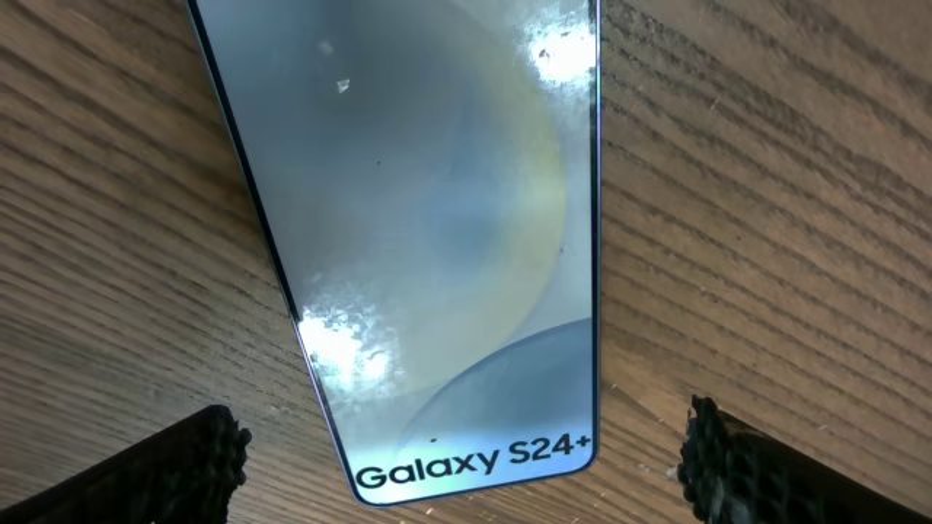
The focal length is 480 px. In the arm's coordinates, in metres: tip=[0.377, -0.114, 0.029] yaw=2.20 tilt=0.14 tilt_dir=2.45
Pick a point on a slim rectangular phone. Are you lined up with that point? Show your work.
Slim rectangular phone: pixel (409, 106)
Spot straight below the gripper: (448, 349)
Offset right in the picture ≈ -0.009 m
Offset up in the picture ≈ 0.059 m
Picture right, in the arm's axes = (cos(yaw), sin(yaw)) = (cos(2.20), sin(2.20)) = (-0.589, 0.808)
Picture up, in the arm's axes = (-sin(yaw), cos(yaw)) = (-0.808, -0.589)
Move = offset right · picture right + offset up · picture up = -0.009 · (-0.589, 0.808) + 0.059 · (-0.808, -0.589) = (-0.042, -0.042) m
New position = tip + move = (0.377, -0.114) + (-0.042, -0.042) = (0.335, -0.156) m
Length of the move = √((-0.042)² + (-0.042)²) = 0.059 m
Lined up (within 0.02 m)? 0.059 ≥ 0.02, so no
